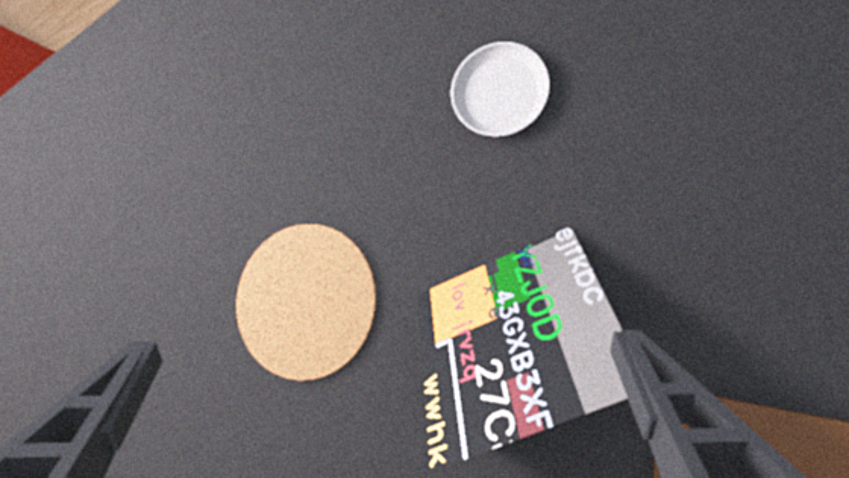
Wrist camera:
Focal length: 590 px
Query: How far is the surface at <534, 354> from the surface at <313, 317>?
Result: 15.9 cm
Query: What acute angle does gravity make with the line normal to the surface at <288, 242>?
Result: 0°
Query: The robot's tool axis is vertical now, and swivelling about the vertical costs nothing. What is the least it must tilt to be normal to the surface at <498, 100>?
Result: 0°
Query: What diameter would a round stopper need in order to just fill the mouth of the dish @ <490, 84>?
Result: 5.9 cm
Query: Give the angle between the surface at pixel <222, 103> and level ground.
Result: 0°
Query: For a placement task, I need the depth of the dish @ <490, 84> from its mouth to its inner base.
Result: 0.7 cm
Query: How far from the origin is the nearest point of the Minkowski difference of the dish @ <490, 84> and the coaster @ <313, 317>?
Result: 10.6 cm
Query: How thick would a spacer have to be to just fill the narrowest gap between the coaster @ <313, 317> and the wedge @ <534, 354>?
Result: 2.7 cm
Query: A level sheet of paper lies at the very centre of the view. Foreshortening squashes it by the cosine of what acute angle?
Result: 19°
